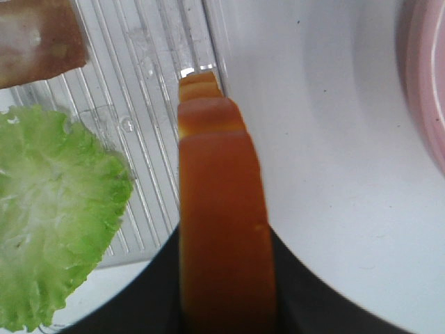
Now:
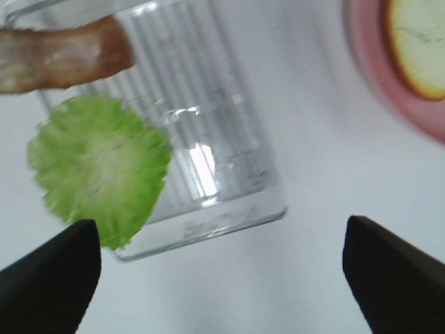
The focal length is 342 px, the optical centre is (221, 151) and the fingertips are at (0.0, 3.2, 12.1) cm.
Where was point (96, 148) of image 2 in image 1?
[23, 183]
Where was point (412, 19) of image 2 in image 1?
out of view
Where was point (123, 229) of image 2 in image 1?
[55, 289]
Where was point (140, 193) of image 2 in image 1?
[86, 235]
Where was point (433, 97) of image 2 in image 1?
out of view
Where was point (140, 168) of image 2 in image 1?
[89, 204]
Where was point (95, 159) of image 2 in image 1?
[20, 199]
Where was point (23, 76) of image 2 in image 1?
out of view
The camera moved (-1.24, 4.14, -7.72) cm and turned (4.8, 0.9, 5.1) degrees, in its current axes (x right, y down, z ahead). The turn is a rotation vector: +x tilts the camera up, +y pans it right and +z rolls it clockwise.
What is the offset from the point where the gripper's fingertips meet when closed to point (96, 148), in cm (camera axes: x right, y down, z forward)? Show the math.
Same point in image 1: (23, 183)
Lens distortion: small
Without the rotation = (23, 183) rotated by (-4.8, -0.9, -5.1) degrees = (18, 231)
Shift in y = 231 - 148 = 83 px
Pixels from centre = 231 - 151 = 80 px
Depth = (focal length * move down - pixels from centre * move ahead) / shift = (342 * 4.14 - 80 * (-7.72)) / 83 = (1415.88 - (-617.6)) / 83 = 2033.48 / 83 = 24.5 cm
Right of the camera = (x - centre x) * depth / focal length = (96 - 221) * 24.5 / 342 = -9.0 cm
Down from the camera = (y - centre y) * depth / focal length = (148 - 151) * 24.5 / 342 = -0.2 cm
Offset = (right, down, depth) - fingertips = (-9.0, -0.2, 24.5) - (0.0, 3.2, 12.1) = (-9.0, -3.4, 12.4) cm
Is that point where the fingertips would close? no
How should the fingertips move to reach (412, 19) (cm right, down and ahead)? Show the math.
Same point in image 1: out of view, so can't triangulate
Depth ≈ 24.9 cm
Right of the camera ≈ 13.8 cm
Down from the camera ≈ -9.5 cm
Offset = (right, down, depth) - fingertips = (13.8, -9.5, 24.9) - (0.0, 3.2, 12.1) = (13.8, -12.7, 12.8) cm
Is that point where the fingertips would close? no
